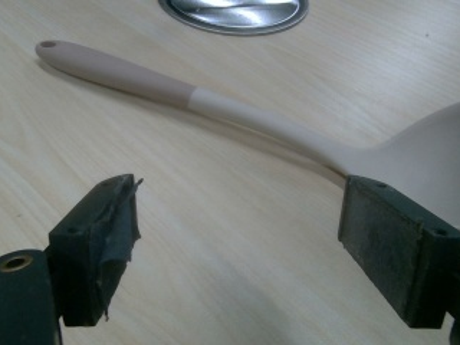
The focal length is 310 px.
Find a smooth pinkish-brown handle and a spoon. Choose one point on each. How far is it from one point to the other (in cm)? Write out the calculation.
Smooth pinkish-brown handle: at (92, 65), depth ~ 21.5 cm
Spoon: at (446, 161), depth ~ 17.5 cm
Difference in the image plane ~ 22.5 cm
Depth difference = 21.5 - 17.5 = 4.0 cm
Straight-line distance = sqrt(difference in the image plane**2 + depth difference**2) = sqrt(22.5**2 + 4.0**2) = 22.9 cm
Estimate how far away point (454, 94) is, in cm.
24.1
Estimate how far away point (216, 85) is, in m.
0.228
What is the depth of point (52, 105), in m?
0.206
